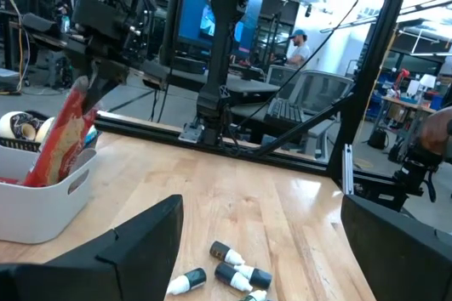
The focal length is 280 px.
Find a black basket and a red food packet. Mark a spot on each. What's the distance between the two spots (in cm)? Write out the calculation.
Black basket: at (17, 144), depth ≈ 45.7 cm
Red food packet: at (60, 148), depth ≈ 34.0 cm
Difference in the image plane ≈ 14.9 cm
Depth difference = 45.7 − 34.0 = 11.7 cm
Total distance = √(difference in the image plane² + depth difference²) = √(14.9² + 11.7²) = 18.9 cm
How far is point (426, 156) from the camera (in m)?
0.742
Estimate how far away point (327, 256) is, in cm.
43.7
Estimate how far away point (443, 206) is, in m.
3.109
